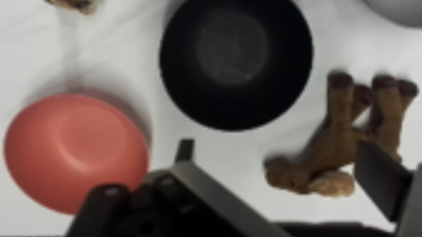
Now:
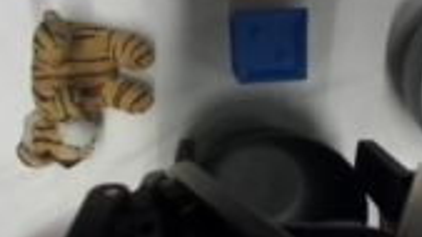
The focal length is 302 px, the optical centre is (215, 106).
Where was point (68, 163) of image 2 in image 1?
[79, 2]
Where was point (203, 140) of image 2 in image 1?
[187, 6]
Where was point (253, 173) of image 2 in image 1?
[227, 37]
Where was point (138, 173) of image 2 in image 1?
[133, 33]
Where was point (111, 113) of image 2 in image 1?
out of view
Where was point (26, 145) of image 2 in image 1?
out of view
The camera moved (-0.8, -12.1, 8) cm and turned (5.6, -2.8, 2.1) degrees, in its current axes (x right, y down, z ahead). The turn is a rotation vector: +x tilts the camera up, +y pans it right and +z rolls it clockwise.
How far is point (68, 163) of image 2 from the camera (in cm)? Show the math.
In image 1: (79, 2)
Lens distortion: small
Without the rotation = (79, 2) rotated by (-5.6, 2.8, -2.1) degrees = (97, 40)
Disparity in y = 40 − 163 = -123 px
Pixels from centre = 40 − 106 = -66 px
Depth = (focal length × move down − pixels from centre × move ahead) / disparity = (302 × (-12.1) − (-66) × 8) / (-123) = (-3654.2 − (-528)) / (-123) = -3126.2 / (-123) = 25.4 cm
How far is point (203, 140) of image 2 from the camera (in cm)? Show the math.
In image 1: (187, 6)
Lens distortion: small
Without the rotation = (187, 6) rotated by (-5.6, 2.8, -2.1) degrees = (199, 39)
Disparity in y = 39 − 140 = -101 px
Pixels from centre = 39 − 106 = -67 px
Depth = (focal length × move down − pixels from centre × move ahead) / disparity = (302 × (-12.1) − (-67) × 8) / (-101) = (-3654.2 − (-536)) / (-101) = -3118.2 / (-101) = 30.9 cm
